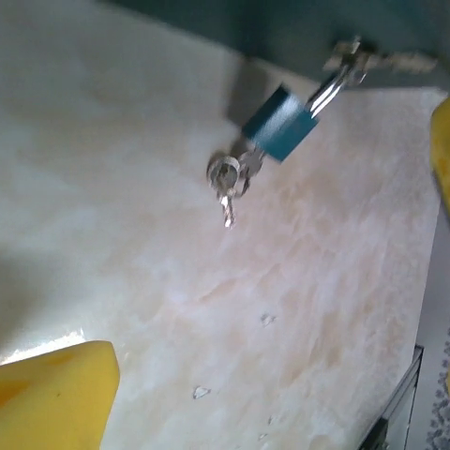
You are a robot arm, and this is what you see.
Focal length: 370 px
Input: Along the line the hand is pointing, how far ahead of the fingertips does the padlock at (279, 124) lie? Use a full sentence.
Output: To be level with the padlock at (279, 124), the gripper must still advance 7.6 centimeters.
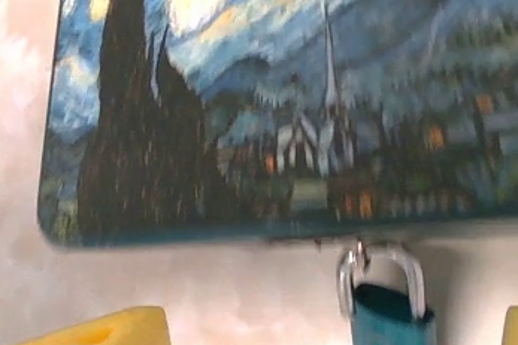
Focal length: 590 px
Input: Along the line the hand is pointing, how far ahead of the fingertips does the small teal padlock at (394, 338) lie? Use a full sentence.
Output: To be level with the small teal padlock at (394, 338), the gripper must still advance 4.1 centimeters.
